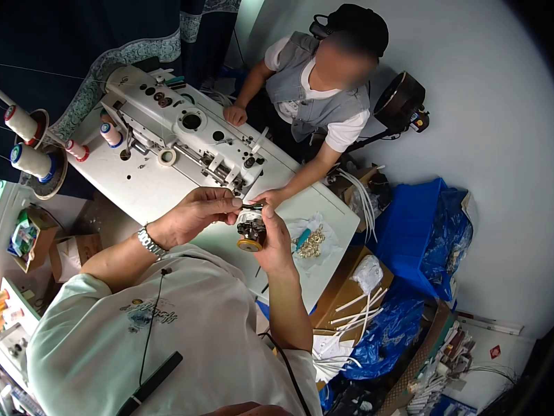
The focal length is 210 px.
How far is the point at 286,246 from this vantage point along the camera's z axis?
14.04 inches

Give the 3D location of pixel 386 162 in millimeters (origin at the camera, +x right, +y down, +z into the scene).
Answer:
(873, -357, 1504)

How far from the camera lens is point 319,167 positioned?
2.621 ft

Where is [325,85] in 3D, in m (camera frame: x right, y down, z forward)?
(0.170, -0.406, 0.616)

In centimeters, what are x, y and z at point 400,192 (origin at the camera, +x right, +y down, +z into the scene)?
(101.3, -12.8, 152.9)

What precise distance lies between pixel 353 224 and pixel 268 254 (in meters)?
0.657

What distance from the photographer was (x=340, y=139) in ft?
2.372

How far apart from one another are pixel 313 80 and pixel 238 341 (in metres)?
0.745

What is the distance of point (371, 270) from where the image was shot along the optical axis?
107.7 cm

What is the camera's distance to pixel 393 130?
3.252ft

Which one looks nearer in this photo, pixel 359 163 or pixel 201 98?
pixel 201 98

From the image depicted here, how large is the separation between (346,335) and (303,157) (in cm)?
104.3

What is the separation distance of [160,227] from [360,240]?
137.8 centimetres

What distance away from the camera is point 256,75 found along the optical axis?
725 mm

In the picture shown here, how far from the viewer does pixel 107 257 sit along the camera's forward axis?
0.278 meters

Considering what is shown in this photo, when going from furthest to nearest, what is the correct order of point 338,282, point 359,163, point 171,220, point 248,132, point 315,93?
point 359,163, point 338,282, point 248,132, point 315,93, point 171,220

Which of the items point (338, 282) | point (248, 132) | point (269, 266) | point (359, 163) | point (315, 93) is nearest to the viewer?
point (269, 266)

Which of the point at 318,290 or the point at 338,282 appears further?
the point at 338,282

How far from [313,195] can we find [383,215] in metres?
0.992

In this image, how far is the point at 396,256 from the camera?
4.022 feet

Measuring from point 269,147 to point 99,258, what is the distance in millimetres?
675

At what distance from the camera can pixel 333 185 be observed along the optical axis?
1457 millimetres

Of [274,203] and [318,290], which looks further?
[318,290]
